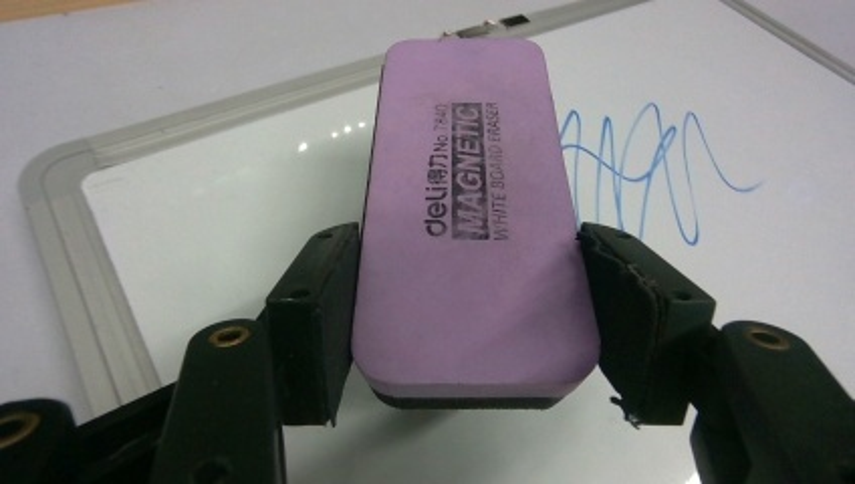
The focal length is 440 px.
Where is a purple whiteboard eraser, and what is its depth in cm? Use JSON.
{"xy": [476, 337], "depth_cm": 8.0}
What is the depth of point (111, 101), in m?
0.20
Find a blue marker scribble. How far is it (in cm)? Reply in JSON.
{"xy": [614, 162], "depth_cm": 21.2}
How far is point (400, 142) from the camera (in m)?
0.10
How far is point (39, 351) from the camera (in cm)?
13.7
